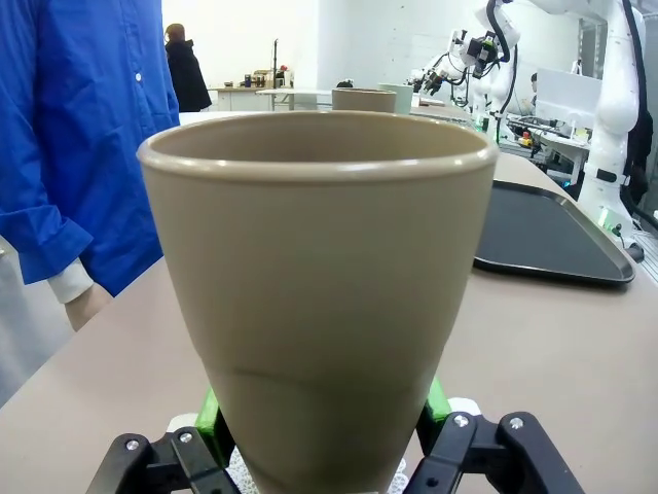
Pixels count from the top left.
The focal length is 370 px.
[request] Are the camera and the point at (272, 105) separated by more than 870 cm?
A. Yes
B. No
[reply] B. No
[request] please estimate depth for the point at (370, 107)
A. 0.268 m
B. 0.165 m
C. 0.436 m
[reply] C. 0.436 m
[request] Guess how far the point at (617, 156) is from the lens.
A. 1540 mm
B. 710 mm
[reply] B. 710 mm
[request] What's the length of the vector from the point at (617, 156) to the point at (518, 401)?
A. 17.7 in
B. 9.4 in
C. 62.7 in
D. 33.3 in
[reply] D. 33.3 in
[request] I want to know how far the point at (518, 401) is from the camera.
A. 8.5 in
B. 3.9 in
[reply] A. 8.5 in
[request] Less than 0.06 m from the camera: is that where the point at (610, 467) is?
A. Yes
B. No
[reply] B. No
